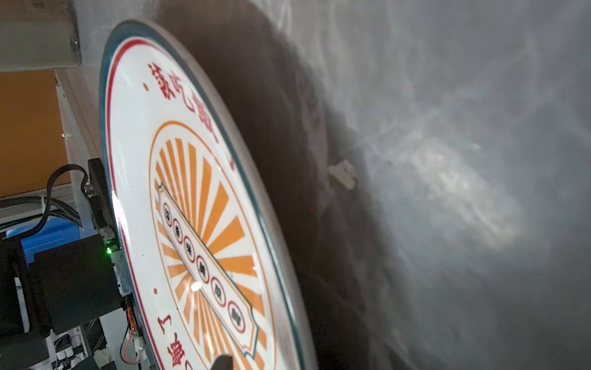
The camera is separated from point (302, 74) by 8cm.
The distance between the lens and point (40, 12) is 25cm.
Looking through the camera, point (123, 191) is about 20cm away.
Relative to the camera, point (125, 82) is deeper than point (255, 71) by 5cm.
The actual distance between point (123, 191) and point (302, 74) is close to 16cm.
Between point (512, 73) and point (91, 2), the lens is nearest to point (512, 73).
